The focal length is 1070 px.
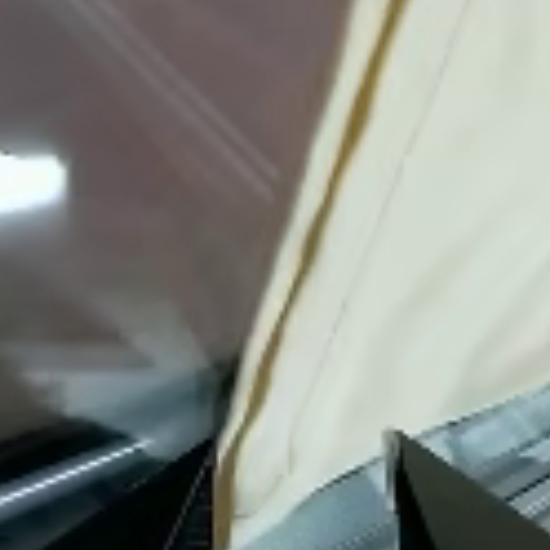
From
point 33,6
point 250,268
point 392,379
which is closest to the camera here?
point 33,6

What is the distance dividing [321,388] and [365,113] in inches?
3.84

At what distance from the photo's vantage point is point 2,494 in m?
0.225

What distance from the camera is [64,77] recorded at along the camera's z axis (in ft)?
0.510

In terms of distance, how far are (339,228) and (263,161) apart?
0.037 meters

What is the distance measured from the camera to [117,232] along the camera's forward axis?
7.35 inches

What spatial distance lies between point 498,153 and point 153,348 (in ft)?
0.304

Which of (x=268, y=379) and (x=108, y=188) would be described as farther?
(x=268, y=379)

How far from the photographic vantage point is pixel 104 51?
15.6 cm

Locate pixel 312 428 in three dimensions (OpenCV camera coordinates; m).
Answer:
(0.011, 0.043, 0.297)

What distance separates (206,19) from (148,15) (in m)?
0.011

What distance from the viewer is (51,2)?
145 millimetres

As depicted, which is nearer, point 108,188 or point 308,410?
point 108,188

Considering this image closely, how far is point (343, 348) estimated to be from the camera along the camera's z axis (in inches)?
10.74

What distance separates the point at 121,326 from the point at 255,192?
0.121 ft

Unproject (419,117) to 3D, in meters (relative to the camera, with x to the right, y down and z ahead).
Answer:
(0.029, -0.032, 0.217)

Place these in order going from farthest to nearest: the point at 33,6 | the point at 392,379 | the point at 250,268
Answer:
1. the point at 392,379
2. the point at 250,268
3. the point at 33,6

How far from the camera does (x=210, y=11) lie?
0.535 ft

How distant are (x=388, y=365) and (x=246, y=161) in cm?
11.9

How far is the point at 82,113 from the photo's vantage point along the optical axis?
0.532ft

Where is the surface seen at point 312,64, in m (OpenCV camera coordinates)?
(0.007, -0.036, 0.186)

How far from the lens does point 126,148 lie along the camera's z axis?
17.4 centimetres
